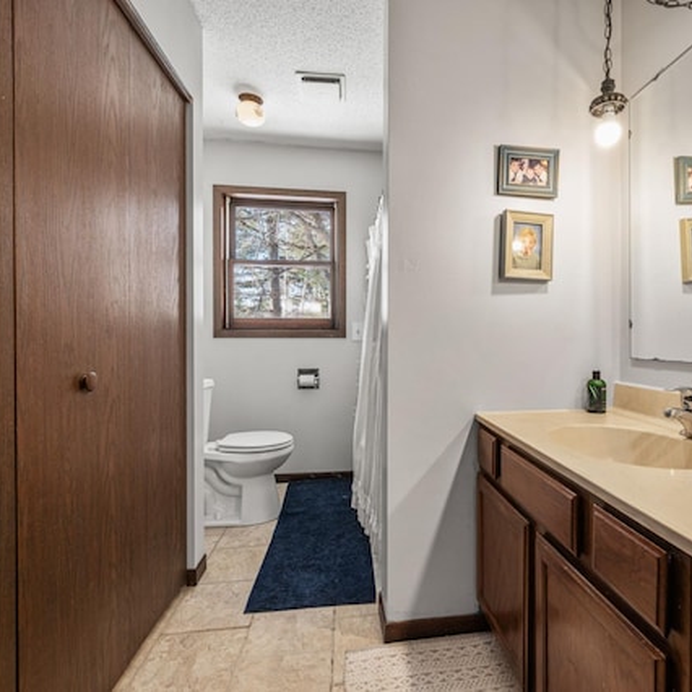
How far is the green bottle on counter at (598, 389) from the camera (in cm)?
155.8
